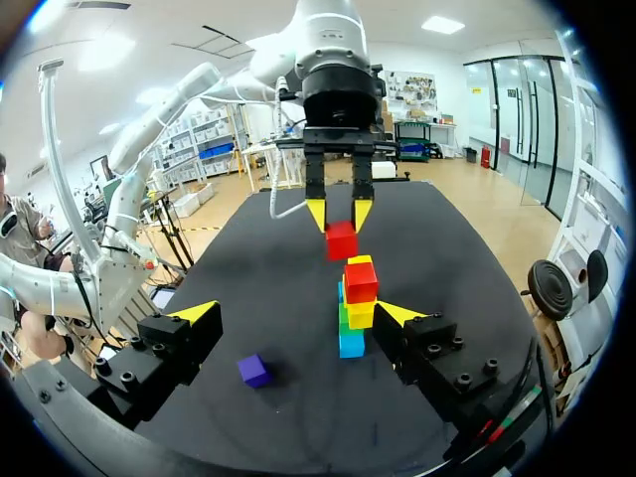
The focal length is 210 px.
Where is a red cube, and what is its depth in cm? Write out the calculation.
Pixel: (341, 236)
Opposite edges: (339, 221), (343, 259)
Span in the image = sqrt((343 - 339)**2 + (259 - 221)**2) = 38 px
True span ~ 4.1 cm
Distance from the camera = focal length * true span / span in the image = 210 * 4.1 / 38 = 22.7 cm
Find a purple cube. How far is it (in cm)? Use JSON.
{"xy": [254, 375], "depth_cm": 19.6}
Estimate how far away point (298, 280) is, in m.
0.367
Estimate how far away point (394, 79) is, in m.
3.179
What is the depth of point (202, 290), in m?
0.371
